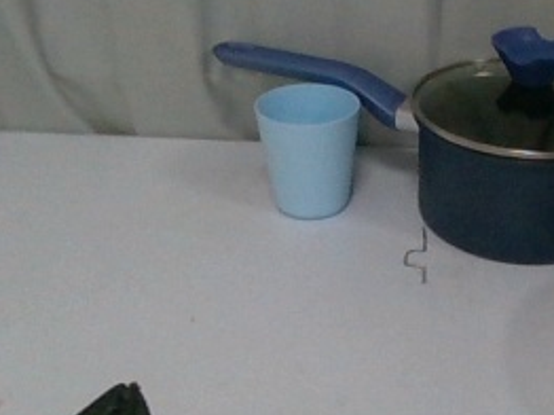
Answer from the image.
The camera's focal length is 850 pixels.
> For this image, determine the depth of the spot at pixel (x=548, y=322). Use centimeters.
51.2 cm
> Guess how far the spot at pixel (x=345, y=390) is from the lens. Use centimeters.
47.5 cm
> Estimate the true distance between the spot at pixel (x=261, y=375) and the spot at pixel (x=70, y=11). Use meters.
0.367 m
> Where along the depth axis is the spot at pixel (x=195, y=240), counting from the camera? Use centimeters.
62.5 cm
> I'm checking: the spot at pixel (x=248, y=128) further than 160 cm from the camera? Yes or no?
no
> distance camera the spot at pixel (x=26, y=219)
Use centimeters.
66.7 cm
